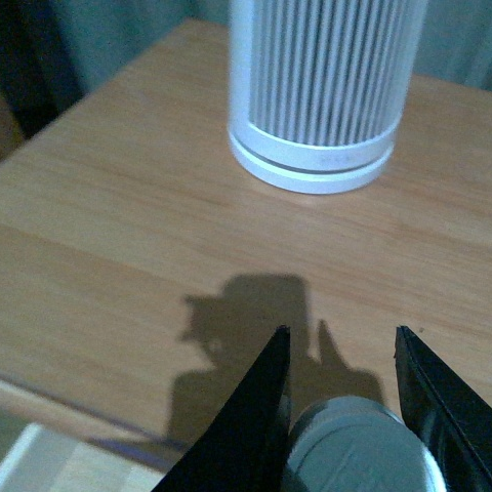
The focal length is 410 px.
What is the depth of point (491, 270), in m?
0.25
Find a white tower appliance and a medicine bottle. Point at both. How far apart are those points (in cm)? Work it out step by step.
White tower appliance: at (323, 92), depth ≈ 23.4 cm
Medicine bottle: at (364, 451), depth ≈ 7.1 cm
Offset in the image plane ≈ 12.6 cm
Depth offset = 23.4 - 7.1 = 16.3 cm
Total distance = √(offset in the image plane² + depth offset²) = √(12.6² + 16.3²) = 20.6 cm
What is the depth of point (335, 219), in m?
0.27
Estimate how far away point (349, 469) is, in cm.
6.8
